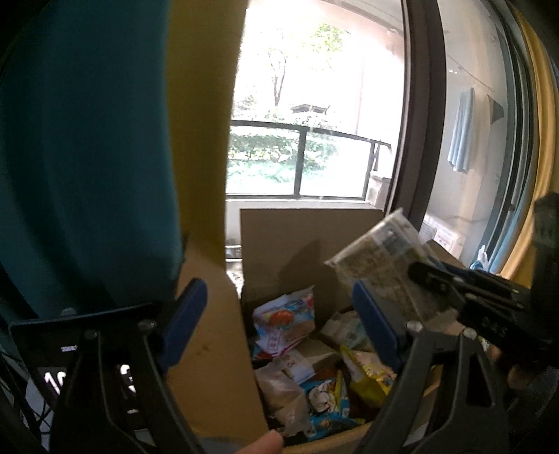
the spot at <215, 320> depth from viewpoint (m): 0.17
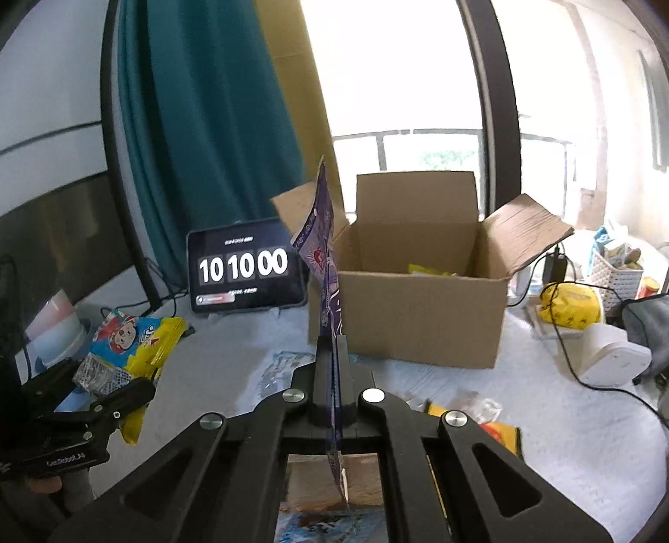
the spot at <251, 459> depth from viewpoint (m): 0.05
